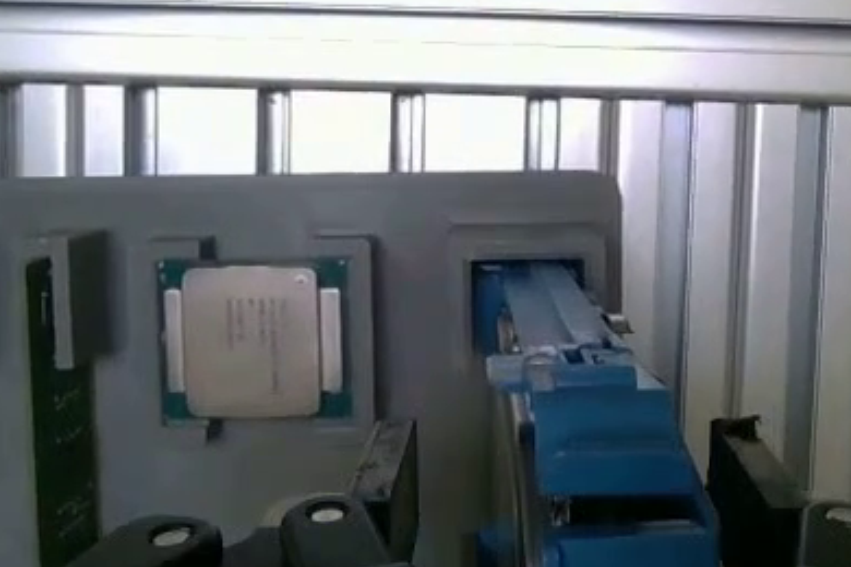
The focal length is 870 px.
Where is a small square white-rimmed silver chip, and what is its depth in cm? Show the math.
Pixel: (249, 317)
Opposite edges: (250, 267), (250, 417)
Size in the image = 417 - 267 = 150 px
Actual size ≈ 4.2 cm
Depth = focal length * actual size / size in the image = 870 * 4.2 / 150 = 24.4 cm
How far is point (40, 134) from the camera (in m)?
0.252
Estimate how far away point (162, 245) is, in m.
0.240
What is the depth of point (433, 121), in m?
0.254
